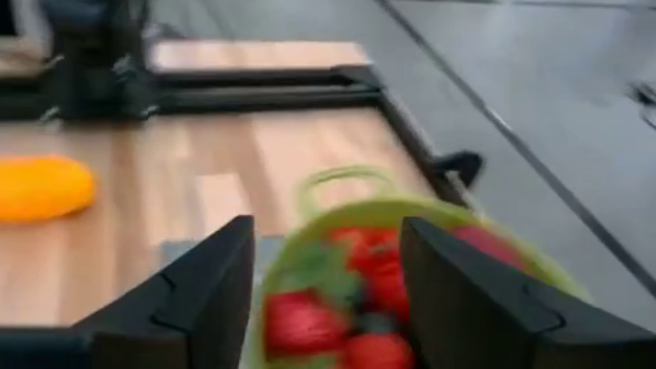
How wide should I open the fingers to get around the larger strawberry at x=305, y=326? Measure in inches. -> ~1.2 inches
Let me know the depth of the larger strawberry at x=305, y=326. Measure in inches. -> ~6.6 inches
